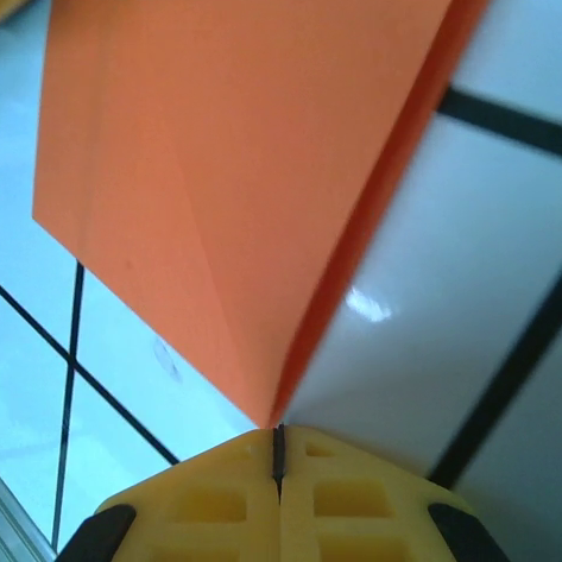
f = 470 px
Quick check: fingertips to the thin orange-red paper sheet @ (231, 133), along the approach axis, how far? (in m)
0.021 m
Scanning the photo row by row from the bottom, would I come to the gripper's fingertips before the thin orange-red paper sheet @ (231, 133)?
yes
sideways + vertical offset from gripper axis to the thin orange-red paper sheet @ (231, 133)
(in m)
0.009 m left, 0.058 m up
